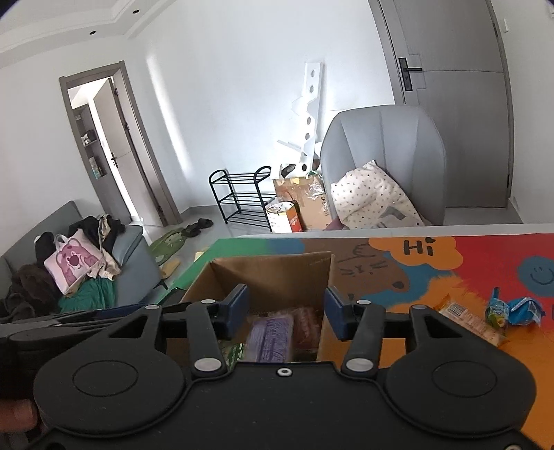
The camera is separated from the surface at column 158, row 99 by 227.7 centimetres.
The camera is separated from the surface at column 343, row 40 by 137.6 centimetres.
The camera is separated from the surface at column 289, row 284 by 29.0 centimetres.
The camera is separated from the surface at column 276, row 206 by 187.3 centimetres.
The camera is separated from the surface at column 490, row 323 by 19.5 centimetres.
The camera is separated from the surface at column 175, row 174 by 270.4 centimetres.
